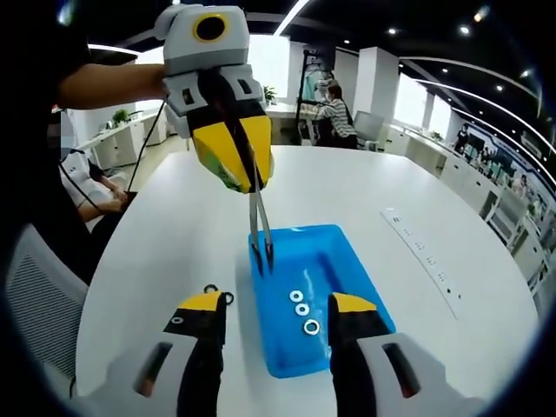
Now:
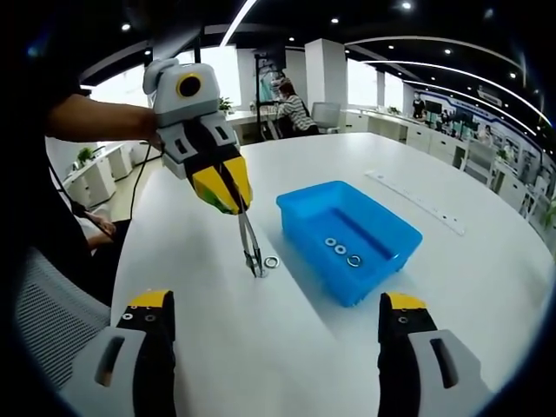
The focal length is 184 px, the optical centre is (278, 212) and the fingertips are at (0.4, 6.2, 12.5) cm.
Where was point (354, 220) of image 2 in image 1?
[337, 275]
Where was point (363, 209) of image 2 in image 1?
[348, 269]
